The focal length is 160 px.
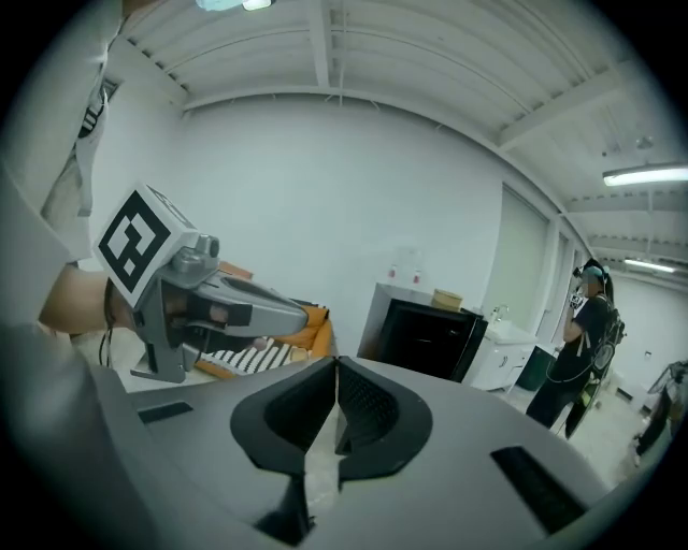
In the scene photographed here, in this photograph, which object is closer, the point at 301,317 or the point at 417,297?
the point at 301,317

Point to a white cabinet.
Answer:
(503, 363)

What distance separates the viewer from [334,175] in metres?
1.313

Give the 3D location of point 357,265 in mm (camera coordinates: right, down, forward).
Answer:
(126, -79, 1434)

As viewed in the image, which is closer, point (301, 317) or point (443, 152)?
point (301, 317)

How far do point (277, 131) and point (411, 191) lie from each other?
1.424 metres

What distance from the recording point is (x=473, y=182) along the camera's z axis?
131.2 centimetres

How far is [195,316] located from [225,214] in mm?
1748

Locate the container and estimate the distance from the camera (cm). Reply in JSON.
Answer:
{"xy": [445, 299], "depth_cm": 65.6}

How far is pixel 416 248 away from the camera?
3.955 ft

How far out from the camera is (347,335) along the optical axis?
1532mm

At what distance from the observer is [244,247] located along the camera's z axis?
139.6 centimetres

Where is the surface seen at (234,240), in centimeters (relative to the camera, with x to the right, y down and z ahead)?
(-104.3, -33.5, 138.4)

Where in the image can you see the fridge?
(425, 339)

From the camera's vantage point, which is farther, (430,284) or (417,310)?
(430,284)

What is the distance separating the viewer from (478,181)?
1.309 meters

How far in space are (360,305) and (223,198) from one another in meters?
1.727

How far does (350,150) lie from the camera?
1277 millimetres

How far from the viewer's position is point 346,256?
1420 mm

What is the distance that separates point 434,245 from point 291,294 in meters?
1.423
